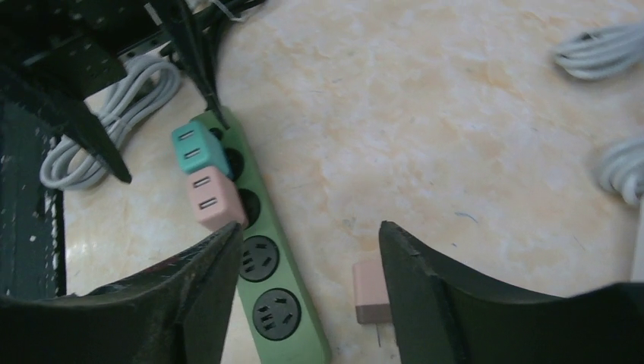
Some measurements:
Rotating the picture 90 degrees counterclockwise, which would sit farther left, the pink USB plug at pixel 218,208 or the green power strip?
the pink USB plug
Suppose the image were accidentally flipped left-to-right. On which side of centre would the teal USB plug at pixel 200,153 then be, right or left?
right
